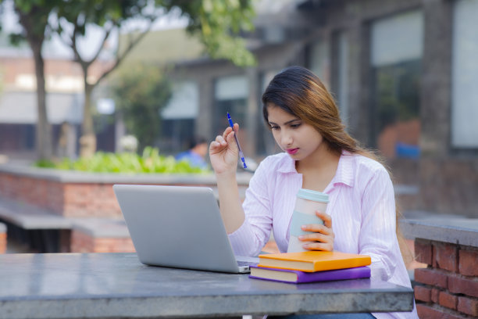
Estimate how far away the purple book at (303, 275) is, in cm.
206.6
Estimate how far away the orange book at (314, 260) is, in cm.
208.6
